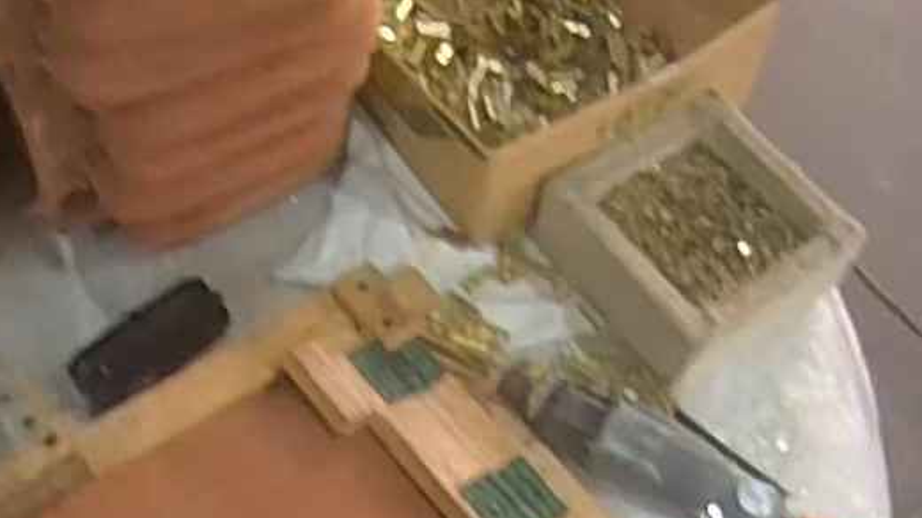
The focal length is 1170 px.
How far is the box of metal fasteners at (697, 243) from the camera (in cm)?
85.5
